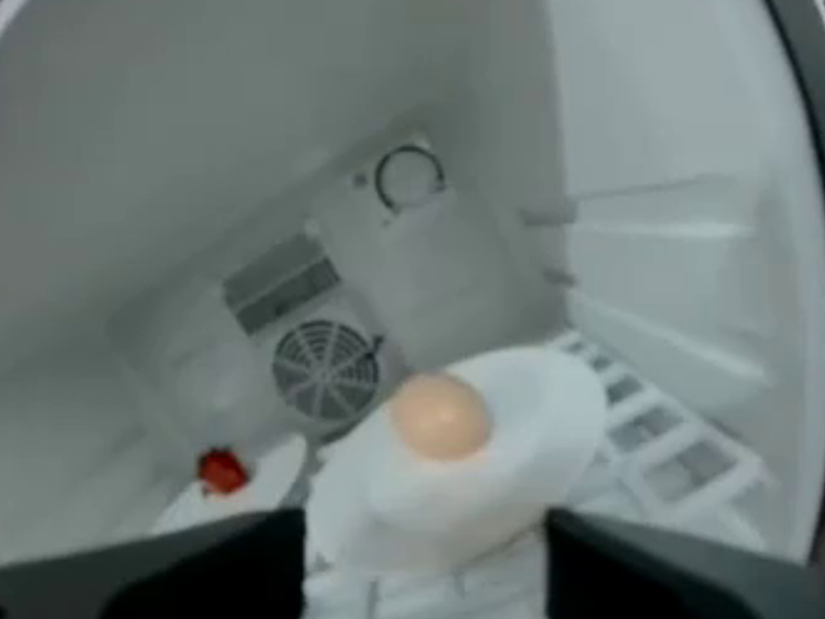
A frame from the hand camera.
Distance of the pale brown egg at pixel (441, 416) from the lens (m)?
It's roughly 0.158 m from the lens.
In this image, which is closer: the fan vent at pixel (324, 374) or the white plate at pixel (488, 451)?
The white plate is in front.
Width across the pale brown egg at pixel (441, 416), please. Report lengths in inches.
roughly 1.7 in
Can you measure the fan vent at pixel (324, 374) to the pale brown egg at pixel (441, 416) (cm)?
14.4 cm
